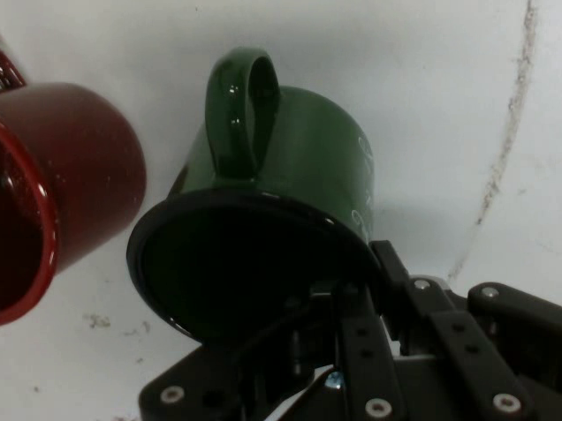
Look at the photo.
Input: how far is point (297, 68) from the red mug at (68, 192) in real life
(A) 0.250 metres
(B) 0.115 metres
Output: B
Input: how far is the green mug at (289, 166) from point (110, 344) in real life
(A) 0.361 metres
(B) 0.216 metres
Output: B
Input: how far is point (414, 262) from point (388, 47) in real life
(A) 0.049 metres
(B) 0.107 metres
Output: B
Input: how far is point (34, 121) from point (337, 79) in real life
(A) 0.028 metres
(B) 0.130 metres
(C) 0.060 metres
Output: B
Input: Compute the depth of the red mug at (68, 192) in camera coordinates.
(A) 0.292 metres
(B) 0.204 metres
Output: B
